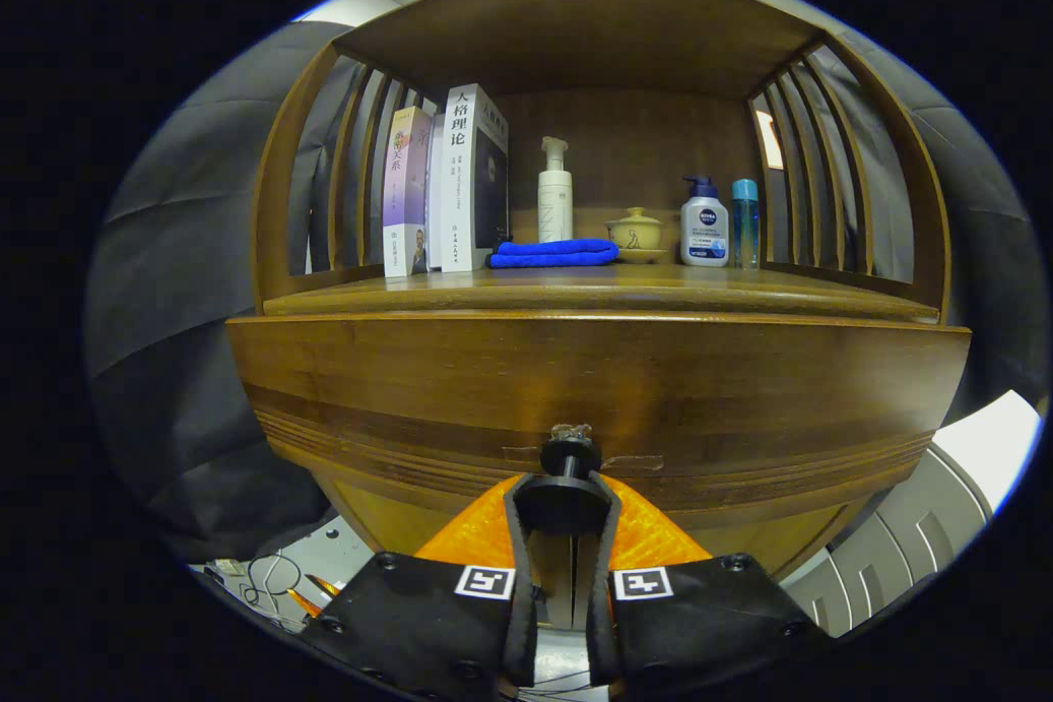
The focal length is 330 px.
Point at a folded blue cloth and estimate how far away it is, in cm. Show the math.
Location: (554, 253)
Endpoints: (489, 256), (618, 251)
Apparent span = sqrt((618 - 489)^2 + (256 - 251)^2) = 129 px
Real span ≈ 13.5 cm
Depth = focal length * real span / apparent span = 330 * 13.5 / 129 = 34.5 cm
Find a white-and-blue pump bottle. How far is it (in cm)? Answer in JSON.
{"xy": [705, 225], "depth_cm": 36.4}
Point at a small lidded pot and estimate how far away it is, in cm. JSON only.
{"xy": [635, 233], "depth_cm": 37.5}
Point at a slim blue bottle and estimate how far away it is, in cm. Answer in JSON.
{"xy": [745, 222], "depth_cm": 36.1}
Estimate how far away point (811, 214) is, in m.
0.288
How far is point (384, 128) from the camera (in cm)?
27.6
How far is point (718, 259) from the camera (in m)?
0.378
